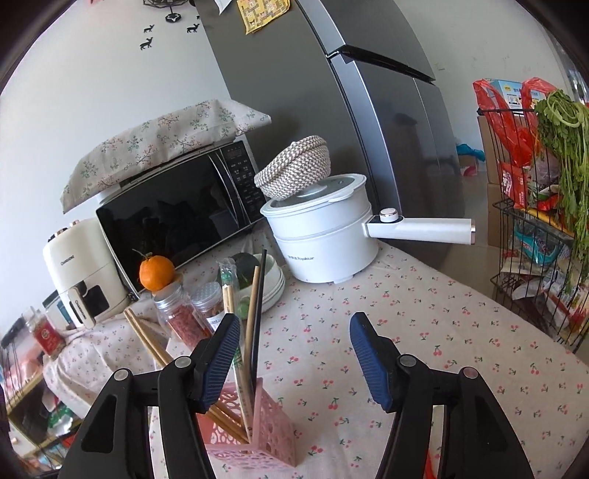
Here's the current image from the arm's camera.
Is the microwave @ (176, 213) less than 300 millimeters from the camera?
no
Does the camera see the holder @ (257, 431) from a shorter distance than the white electric pot @ (320, 240)?
yes
Tell me how far it is between the microwave @ (176, 213) and the white electric pot @ (320, 240). (in mm) Roughly is fine.
367 millimeters
How far off is point (325, 104) from whoever took this picture (mm)? Roughly is fine.
509 millimeters
